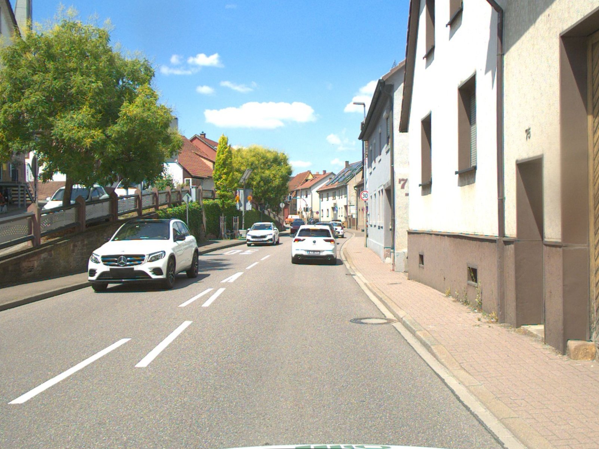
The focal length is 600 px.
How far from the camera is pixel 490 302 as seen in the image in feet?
30.5

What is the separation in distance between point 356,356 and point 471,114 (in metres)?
5.78

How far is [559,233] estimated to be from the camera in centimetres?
687

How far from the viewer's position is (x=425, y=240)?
14.1 metres

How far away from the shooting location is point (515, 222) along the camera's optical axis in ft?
27.1

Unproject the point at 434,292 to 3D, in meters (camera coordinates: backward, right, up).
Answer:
(-12.59, 2.82, -1.36)

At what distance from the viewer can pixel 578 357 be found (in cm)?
651

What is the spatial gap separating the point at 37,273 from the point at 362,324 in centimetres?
998

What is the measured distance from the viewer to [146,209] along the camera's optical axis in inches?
1071

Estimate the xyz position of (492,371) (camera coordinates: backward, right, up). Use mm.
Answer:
(-6202, 1991, -1443)

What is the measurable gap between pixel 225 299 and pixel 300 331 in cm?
382

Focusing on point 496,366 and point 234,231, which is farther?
point 234,231

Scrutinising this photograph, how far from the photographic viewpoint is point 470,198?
10.5 m

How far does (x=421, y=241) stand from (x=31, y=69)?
39.5 feet

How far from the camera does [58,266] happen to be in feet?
55.6

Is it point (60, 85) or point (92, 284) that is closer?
point (92, 284)

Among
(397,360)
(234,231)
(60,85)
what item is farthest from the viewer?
(234,231)

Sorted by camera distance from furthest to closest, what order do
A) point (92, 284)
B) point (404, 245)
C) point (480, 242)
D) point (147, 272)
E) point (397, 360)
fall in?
point (404, 245), point (92, 284), point (147, 272), point (480, 242), point (397, 360)

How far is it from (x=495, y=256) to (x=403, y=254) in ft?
35.2

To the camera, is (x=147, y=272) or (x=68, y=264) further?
(x=68, y=264)

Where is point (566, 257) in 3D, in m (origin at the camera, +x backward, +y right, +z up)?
(-6.67, 2.98, -0.35)

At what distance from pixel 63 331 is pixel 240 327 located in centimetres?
261

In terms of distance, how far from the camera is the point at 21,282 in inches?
586
